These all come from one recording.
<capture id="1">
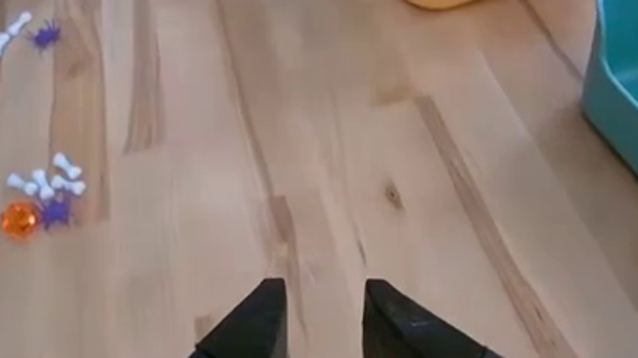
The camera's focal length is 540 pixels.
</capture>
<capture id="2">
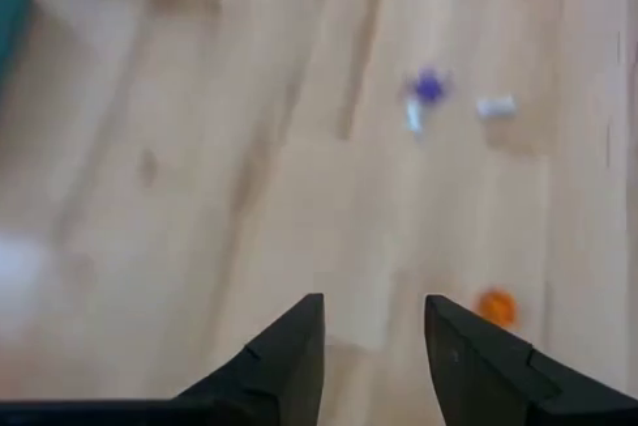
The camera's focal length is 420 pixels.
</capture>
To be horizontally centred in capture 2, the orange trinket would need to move left.
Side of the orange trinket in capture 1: left.
